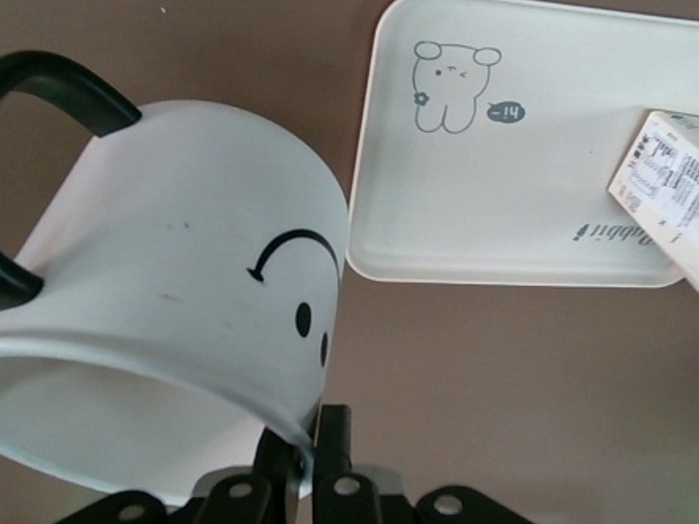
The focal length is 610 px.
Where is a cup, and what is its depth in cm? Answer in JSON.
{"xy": [156, 327], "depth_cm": 12.0}
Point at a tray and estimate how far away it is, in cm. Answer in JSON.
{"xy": [507, 106], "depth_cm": 42.4}
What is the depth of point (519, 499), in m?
0.659
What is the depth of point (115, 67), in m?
0.376
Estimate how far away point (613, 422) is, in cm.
61.4
